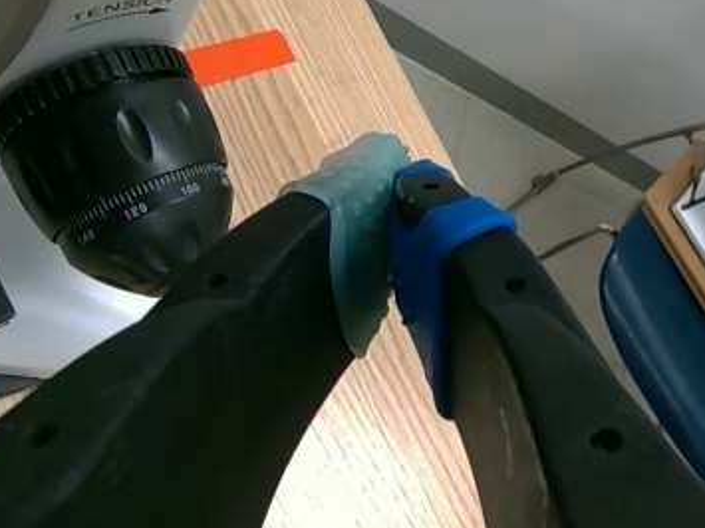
Question: How far into the scene is the spot at (384, 4), counting from the camera?
Answer: approximately 131.9 cm

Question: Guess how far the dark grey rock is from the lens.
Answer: There isn't a dark grey rock in this view.

Question: In three-dimensional space, how far apart are the spot at (692, 286) and the blue chair @ (690, 338)?
Answer: approximately 6.9 cm

